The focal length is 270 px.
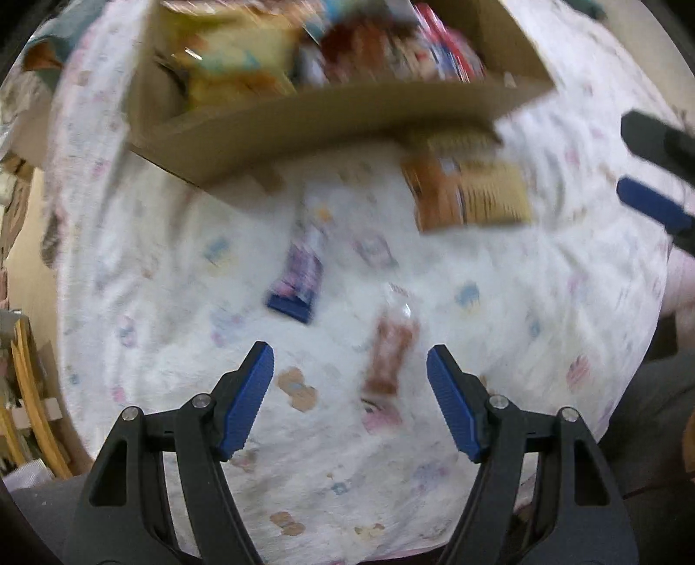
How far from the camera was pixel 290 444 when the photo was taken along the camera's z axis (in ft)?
0.45

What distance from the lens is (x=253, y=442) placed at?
136 millimetres

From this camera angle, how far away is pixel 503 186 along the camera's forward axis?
0.16m

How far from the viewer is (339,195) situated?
170 mm

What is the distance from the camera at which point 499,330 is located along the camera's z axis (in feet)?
0.51

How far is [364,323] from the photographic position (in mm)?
154

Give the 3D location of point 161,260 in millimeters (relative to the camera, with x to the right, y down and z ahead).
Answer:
(-132, -12, 155)

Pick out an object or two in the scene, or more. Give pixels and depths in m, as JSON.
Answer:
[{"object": "white patterned sheet", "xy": [564, 304], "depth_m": 0.153}, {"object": "slim blue bar", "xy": [299, 278], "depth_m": 0.158}, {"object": "brown bar", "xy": [391, 347], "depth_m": 0.151}, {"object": "cardboard box", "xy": [330, 126], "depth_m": 0.142}]

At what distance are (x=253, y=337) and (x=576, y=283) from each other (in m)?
0.24

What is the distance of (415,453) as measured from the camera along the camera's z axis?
0.14 metres

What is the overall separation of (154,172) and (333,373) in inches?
8.34

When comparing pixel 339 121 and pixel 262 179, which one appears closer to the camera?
pixel 339 121

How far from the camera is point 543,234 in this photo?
6.51 inches

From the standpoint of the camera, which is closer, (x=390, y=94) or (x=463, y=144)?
(x=390, y=94)

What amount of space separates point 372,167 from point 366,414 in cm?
16.1

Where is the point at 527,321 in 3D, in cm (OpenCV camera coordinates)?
(12.4, 3.0, 15.5)

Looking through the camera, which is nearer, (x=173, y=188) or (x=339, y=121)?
(x=339, y=121)

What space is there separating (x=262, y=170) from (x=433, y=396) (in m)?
0.19
